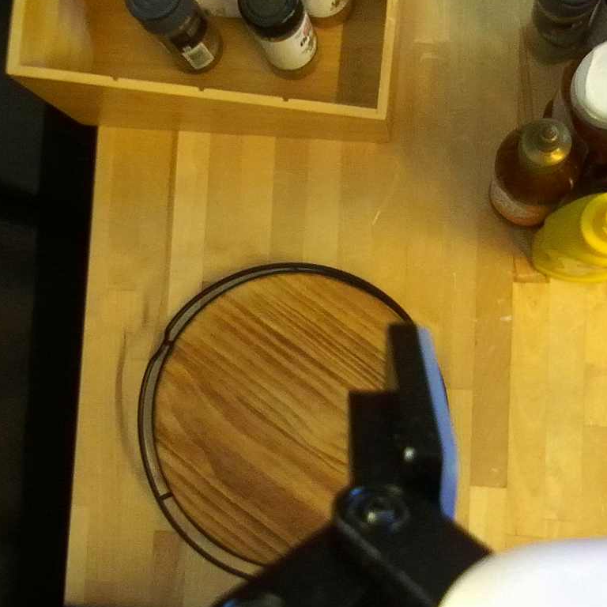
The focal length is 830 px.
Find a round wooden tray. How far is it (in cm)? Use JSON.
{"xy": [273, 345], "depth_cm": 65.4}
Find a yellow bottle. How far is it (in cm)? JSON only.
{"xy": [595, 235], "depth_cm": 51.7}
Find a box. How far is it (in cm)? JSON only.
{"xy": [73, 25], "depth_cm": 67.1}
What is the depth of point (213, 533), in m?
0.648
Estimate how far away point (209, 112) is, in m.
0.645
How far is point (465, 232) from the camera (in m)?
0.665
